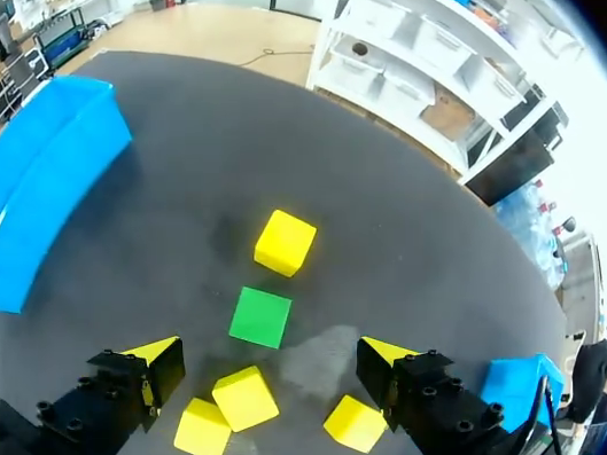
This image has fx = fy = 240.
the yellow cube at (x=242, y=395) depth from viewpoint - 11.8 cm
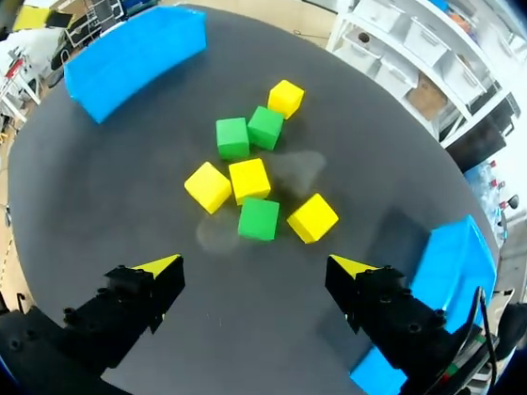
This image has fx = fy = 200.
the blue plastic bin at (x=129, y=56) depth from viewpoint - 17.1 cm
